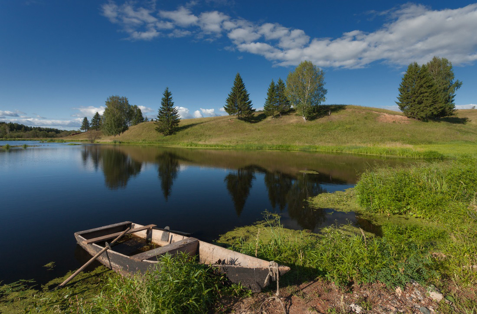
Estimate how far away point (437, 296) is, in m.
4.578
